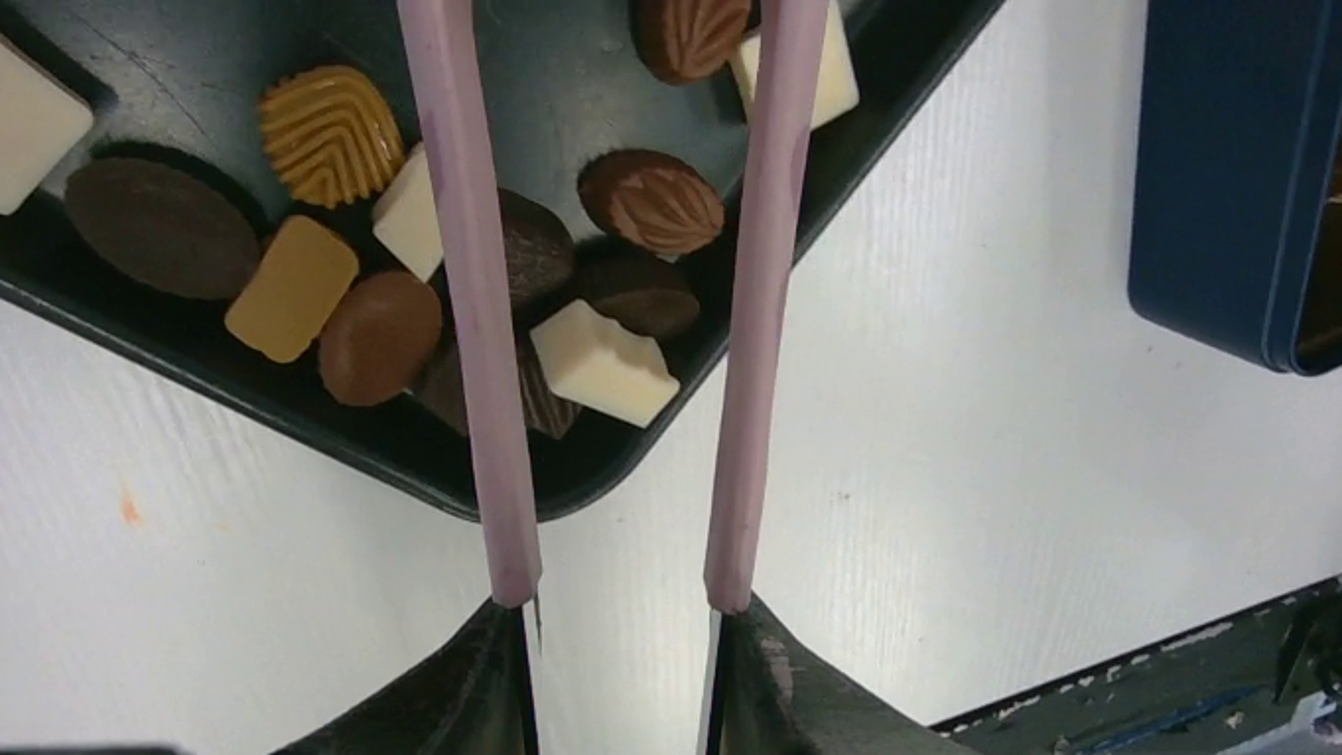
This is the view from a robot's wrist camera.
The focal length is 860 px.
(1) How do I get the black tray at [172, 64] to the location of the chocolate at [166, 231]? Answer in camera directions: left/right, up/down, forward/back.
Solution: left 1 mm; down 35 mm; back 1 mm
(2) Does the chocolate at [166, 231] have a width above 60 mm? Return a boolean.
Solution: false
